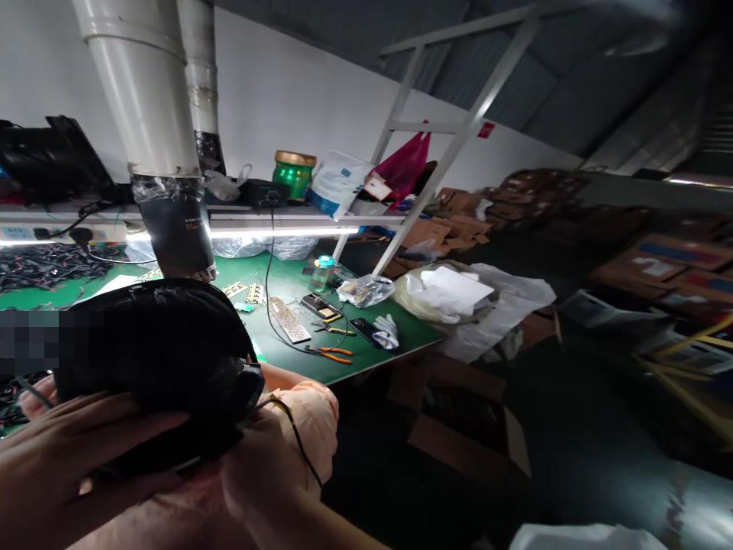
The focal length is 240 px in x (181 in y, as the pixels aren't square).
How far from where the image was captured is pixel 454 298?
1.05 meters

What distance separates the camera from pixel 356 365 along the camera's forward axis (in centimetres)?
76.9

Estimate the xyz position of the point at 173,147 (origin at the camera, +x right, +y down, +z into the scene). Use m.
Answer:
(-0.300, -0.270, 0.322)

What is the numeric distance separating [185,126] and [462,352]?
181.1cm

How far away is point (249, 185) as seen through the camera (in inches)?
23.38

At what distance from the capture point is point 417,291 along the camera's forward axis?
947 mm

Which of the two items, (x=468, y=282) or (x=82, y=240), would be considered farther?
(x=468, y=282)

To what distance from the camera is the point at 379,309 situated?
1.13 metres

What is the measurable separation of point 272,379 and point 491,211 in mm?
7519

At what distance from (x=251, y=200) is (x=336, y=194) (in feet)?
0.85

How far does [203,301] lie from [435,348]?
1.89 m

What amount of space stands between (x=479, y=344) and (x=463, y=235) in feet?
10.44

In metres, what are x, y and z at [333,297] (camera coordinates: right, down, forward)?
(-0.156, 0.139, 1.116)

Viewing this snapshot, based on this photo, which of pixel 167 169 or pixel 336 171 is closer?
pixel 167 169

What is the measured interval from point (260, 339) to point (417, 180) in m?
0.95

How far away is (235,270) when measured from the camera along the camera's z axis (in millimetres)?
1084

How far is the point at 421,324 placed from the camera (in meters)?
1.16

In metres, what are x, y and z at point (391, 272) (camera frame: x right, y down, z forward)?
(0.226, -0.034, 2.608)

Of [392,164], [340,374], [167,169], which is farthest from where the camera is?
[392,164]

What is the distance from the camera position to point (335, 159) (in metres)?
0.73

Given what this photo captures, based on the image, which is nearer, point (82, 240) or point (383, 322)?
point (82, 240)

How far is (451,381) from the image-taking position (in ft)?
5.49

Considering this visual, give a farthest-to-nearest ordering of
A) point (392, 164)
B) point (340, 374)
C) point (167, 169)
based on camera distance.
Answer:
point (392, 164) > point (340, 374) > point (167, 169)
